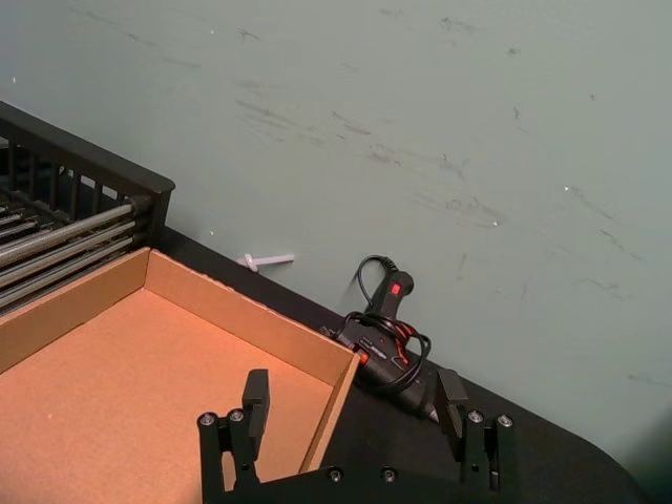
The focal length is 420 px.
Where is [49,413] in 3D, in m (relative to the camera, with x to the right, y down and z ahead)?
(-0.169, 0.091, 0.240)

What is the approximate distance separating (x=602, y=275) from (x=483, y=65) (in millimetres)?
205

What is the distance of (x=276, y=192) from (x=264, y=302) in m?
0.113

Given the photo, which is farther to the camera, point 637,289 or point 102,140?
point 102,140

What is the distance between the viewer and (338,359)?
33.2 centimetres

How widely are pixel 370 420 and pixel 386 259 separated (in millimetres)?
154

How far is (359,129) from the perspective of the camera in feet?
1.235

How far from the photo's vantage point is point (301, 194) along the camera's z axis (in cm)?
41.6

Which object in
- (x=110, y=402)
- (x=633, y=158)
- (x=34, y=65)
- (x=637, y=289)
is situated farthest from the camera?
(x=34, y=65)

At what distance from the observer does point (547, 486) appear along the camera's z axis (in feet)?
1.088

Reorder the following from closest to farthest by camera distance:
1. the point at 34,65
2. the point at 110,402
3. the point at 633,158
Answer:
the point at 110,402
the point at 633,158
the point at 34,65

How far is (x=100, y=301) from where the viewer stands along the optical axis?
31.4 centimetres

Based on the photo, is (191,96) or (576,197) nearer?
(576,197)

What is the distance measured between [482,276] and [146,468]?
0.307 m

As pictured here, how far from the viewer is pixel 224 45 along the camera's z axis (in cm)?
38.9

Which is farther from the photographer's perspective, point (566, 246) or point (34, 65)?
point (34, 65)

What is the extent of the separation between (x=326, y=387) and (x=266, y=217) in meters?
0.192

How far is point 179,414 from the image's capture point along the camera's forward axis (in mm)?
269

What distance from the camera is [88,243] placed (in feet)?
0.957

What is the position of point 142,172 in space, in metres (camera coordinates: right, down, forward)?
(-0.171, -0.074, 0.358)

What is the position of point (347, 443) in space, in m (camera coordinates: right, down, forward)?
(0.006, 0.134, 0.297)

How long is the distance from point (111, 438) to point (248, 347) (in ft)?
0.411

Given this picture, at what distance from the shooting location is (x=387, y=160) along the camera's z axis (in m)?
0.378
